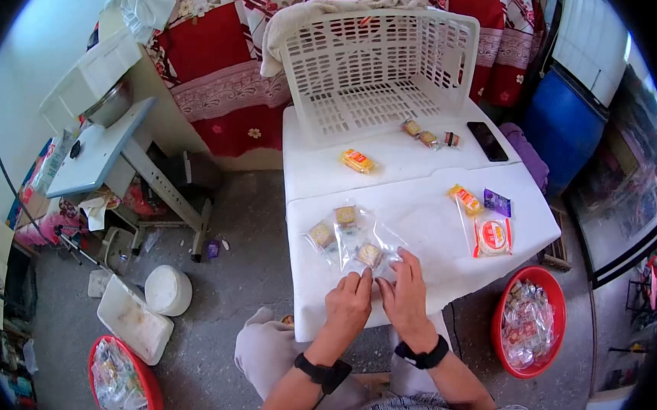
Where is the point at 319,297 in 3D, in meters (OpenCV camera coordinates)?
(-0.016, 0.170, 0.410)

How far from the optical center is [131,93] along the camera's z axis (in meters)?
0.543

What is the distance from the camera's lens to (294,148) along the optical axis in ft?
2.055

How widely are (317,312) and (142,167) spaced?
0.710 meters

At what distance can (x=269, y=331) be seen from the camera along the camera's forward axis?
0.383 m

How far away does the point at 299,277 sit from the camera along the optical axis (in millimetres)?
436

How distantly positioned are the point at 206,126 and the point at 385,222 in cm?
84.0

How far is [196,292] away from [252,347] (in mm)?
676

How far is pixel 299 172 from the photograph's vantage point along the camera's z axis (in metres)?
0.569

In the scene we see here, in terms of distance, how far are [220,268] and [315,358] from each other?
2.425ft

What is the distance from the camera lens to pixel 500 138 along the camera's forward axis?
21.77 inches

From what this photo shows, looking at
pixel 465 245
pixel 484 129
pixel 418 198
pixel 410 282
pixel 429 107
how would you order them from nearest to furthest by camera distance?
pixel 410 282 < pixel 465 245 < pixel 418 198 < pixel 429 107 < pixel 484 129

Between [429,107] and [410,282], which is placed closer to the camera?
[410,282]

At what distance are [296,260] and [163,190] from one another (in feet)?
2.068

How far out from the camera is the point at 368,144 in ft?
1.925

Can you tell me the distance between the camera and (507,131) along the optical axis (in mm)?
563

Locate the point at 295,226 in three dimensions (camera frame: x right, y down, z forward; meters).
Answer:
(-0.070, 0.045, 0.498)

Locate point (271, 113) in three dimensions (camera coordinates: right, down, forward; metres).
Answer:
(-0.222, -0.366, 0.868)

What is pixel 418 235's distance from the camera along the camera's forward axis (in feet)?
1.462

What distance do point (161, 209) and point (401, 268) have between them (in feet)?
3.753

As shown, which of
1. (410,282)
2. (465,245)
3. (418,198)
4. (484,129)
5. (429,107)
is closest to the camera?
(410,282)

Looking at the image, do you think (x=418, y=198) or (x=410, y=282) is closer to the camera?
(x=410, y=282)

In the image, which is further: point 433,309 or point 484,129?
point 484,129
